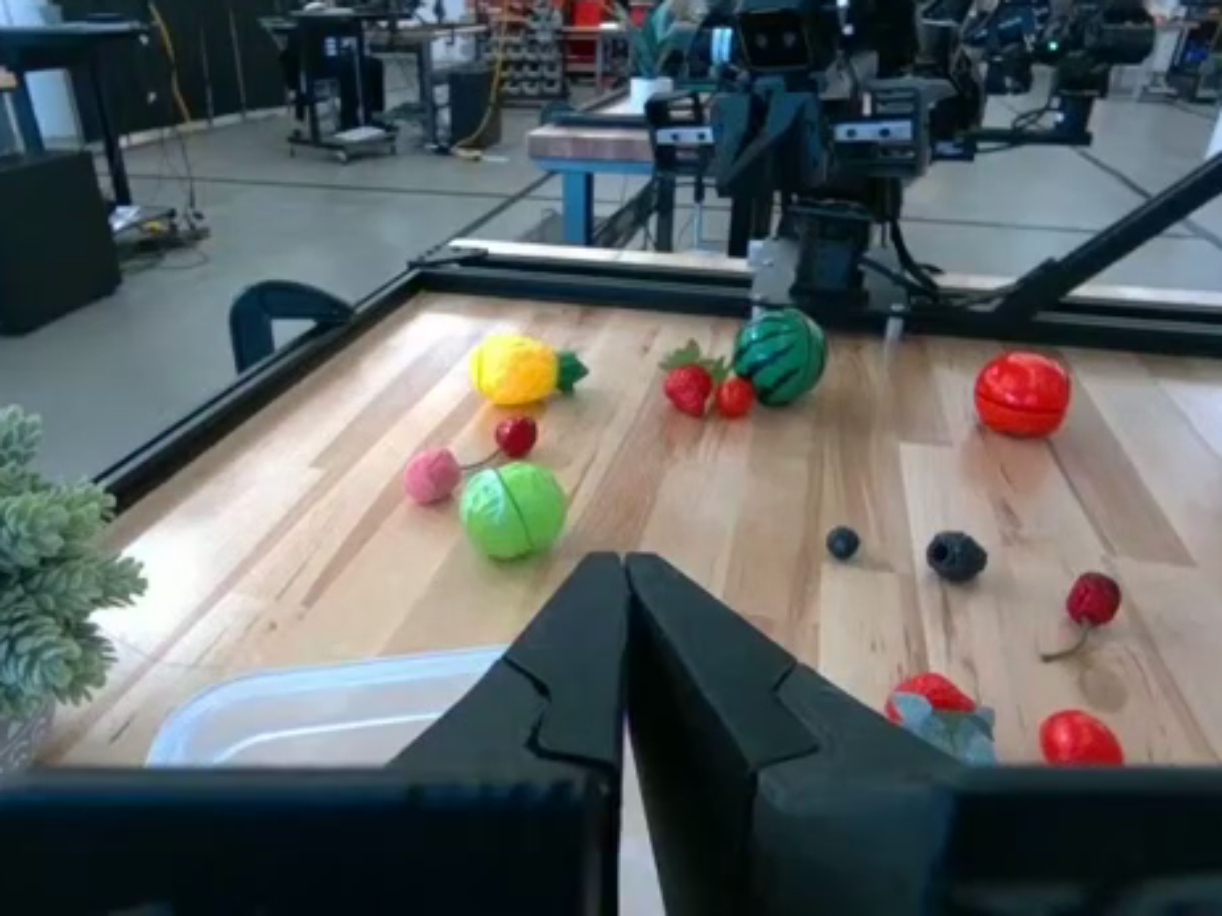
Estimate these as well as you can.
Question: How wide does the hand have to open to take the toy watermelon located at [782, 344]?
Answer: 2.2 inches.

